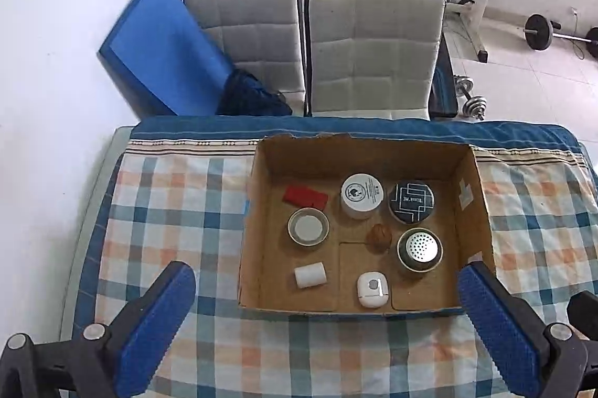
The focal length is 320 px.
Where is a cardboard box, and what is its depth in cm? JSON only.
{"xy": [321, 162], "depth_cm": 52.8}
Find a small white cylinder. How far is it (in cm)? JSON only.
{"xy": [310, 275], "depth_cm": 44.6}
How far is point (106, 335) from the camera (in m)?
0.066
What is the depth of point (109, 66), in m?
0.607
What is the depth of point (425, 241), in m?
0.445
